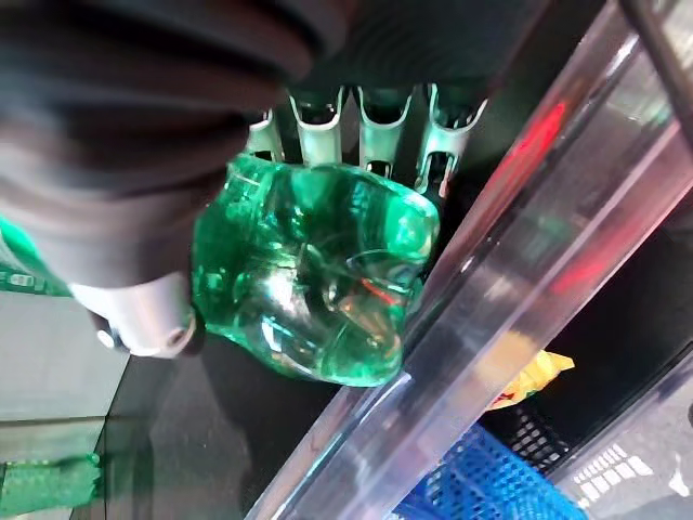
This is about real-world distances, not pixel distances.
Prompt: distance from pixel [544, 118] to pixel [471, 375]?
Response: 9.6 centimeters

Prompt: between pixel [460, 27] and pixel [544, 118] which is further from camera
Response: Pixel [544, 118]

Prompt: how far apart pixel [460, 27] and pixel [315, 447]
Response: 15.3 centimeters

Prompt: How far into the scene is pixel [159, 218], counting from the camera?
Response: 5.9 centimeters

Prompt: Quick check: how far is pixel [439, 154] from pixel [159, 218]?
Response: 9.5 centimeters

Prompt: Give me the depth of pixel [439, 154].
Response: 11.9 centimeters

